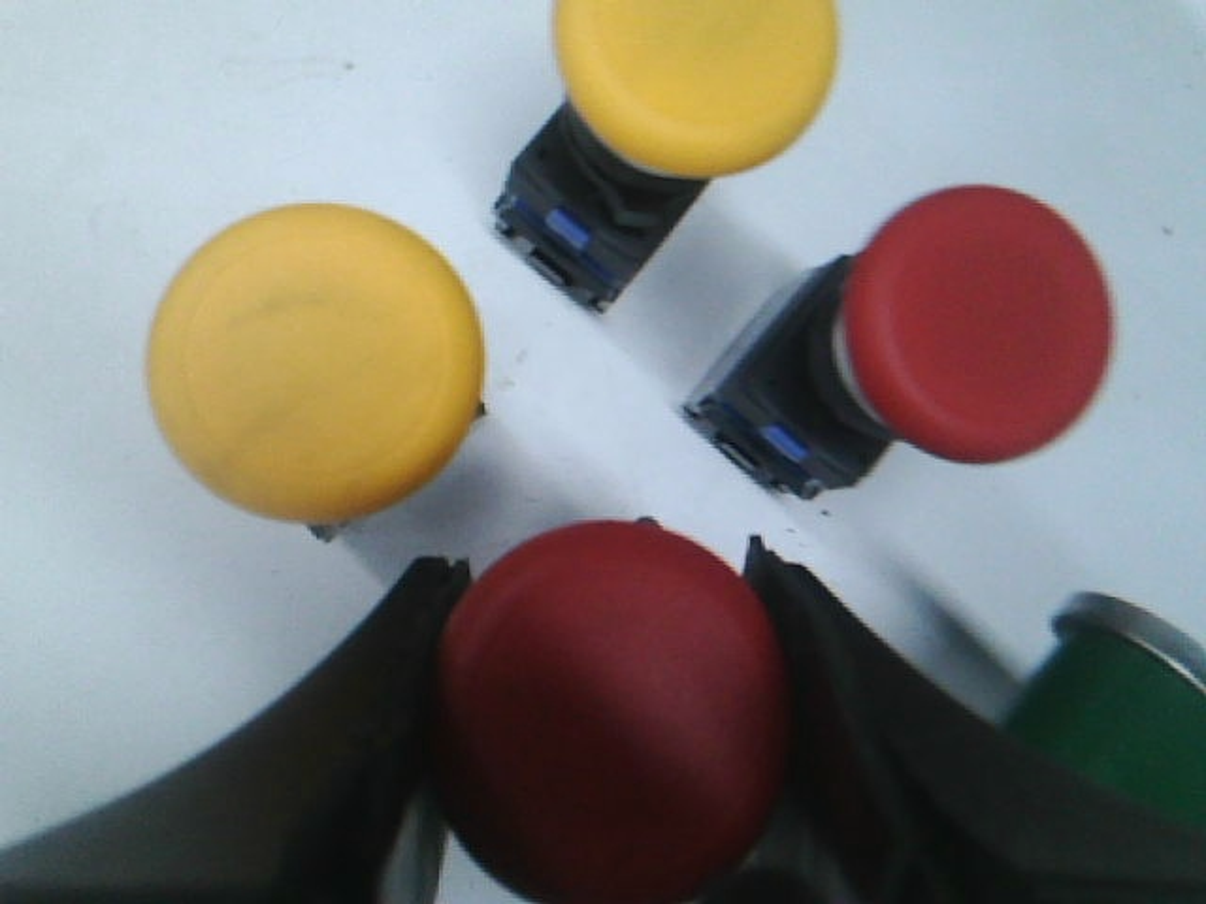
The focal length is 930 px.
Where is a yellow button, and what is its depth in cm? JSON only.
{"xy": [315, 358], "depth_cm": 10.7}
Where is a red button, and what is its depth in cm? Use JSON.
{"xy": [977, 296], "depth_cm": 12.3}
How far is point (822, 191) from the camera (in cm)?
20.5
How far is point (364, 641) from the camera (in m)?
0.091
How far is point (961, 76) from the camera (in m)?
0.215
